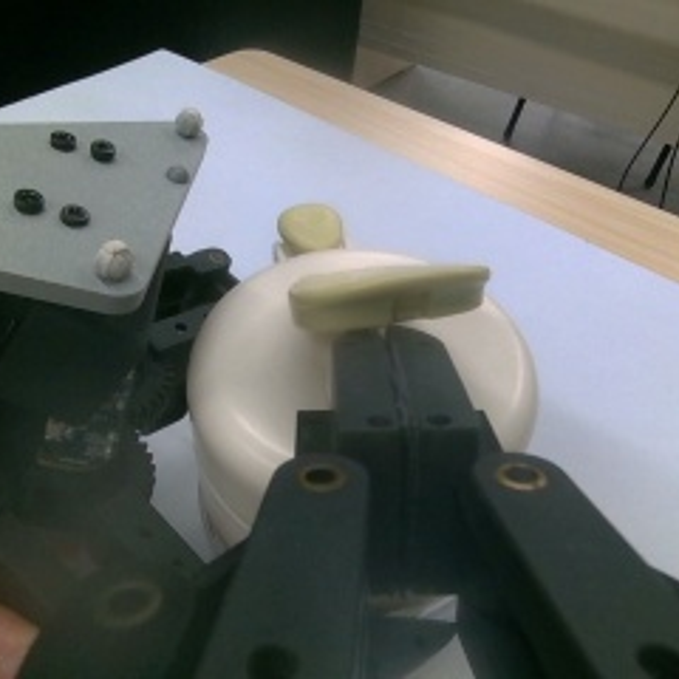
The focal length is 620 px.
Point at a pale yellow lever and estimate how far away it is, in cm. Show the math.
Location: (366, 298)
Edges: (293, 307), (481, 285)
Size in pixels = sqrt((481 - 293)^2 + (307 - 285)^2) = 189 px
Physical size ≈ 3.3 cm
Distance = focal length * physical size / size in pixels = 620 * 3.3 / 189 = 10.8 cm
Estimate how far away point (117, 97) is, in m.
0.466
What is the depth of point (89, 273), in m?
0.083
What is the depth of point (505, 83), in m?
1.427
